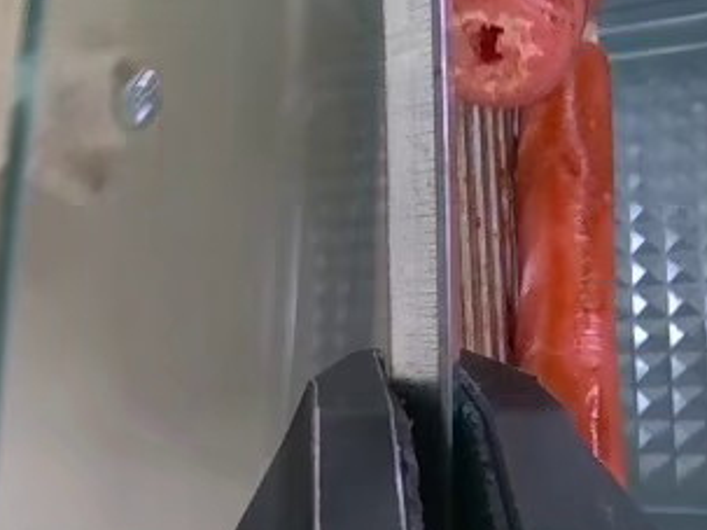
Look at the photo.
Q1. Depth of the spot at <547, 43> from the viewer? Roughly is fine.
A1. 14cm

Q2. How far is the spot at <547, 265> located from the spot at <288, 440>? Roughly is fine.
A2. 7cm

Q3. Looking at this photo, what's the depth of the spot at <547, 29>? Roughly is fine.
A3. 14cm

Q4. So which is further, the spot at <547, 265> or the spot at <390, 75>?
A4. the spot at <547, 265>

Q5. Tell me which of the spot at <561, 82> and the spot at <288, 440> is more distant from the lens.
A5. the spot at <561, 82>

Q6. Give the depth of the spot at <575, 159> relative to the camera. Roughly is fine.
A6. 14cm

